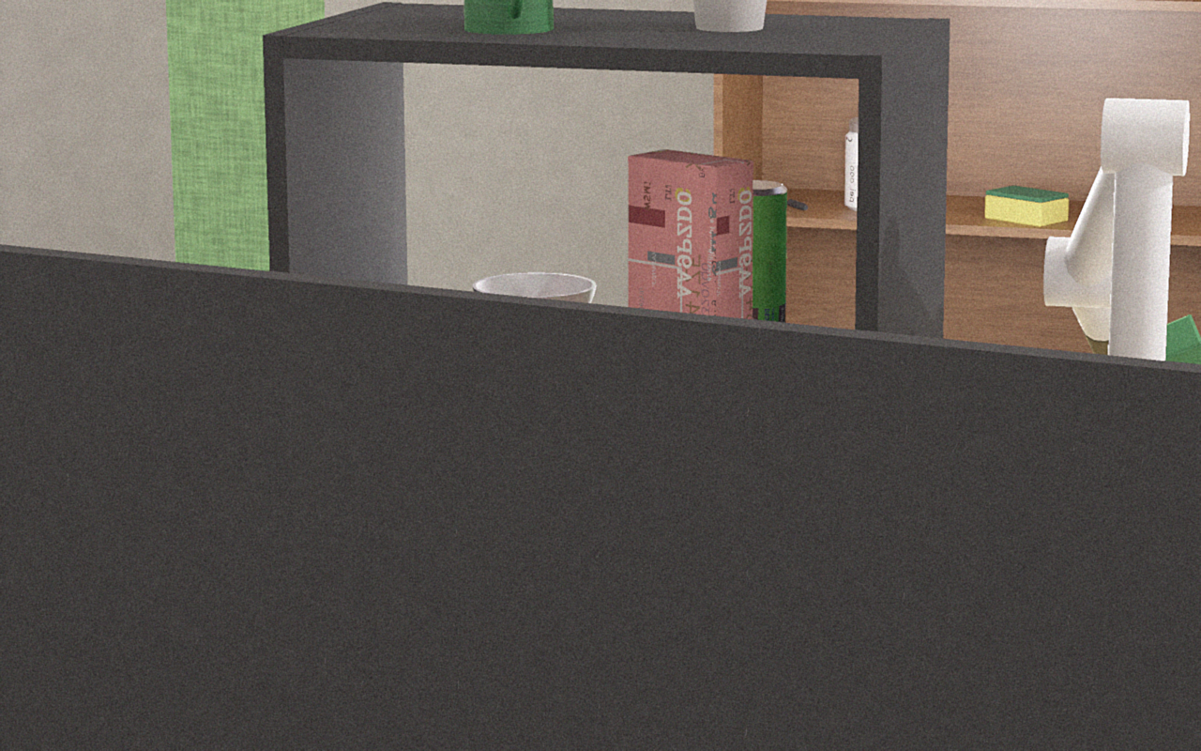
The camera sees the box at [691, 233] at a depth of 2.32 m.
Between pixel [467, 7] and pixel [942, 701], the one closer to the camera is pixel [942, 701].
Comparing how far pixel [1180, 148] and pixel [853, 248] are from the camera, the nearer is pixel [1180, 148].
In camera coordinates, pixel [1196, 348] has a depth of 2.54 m.
The distance between the camera and pixel [1062, 311] comes out to 3.88 m.
Pixel [744, 171] appears at a camera distance of 2.32 m.
The Euclidean distance from the box at [691, 233] to pixel [744, 171] measures 0.06 m.
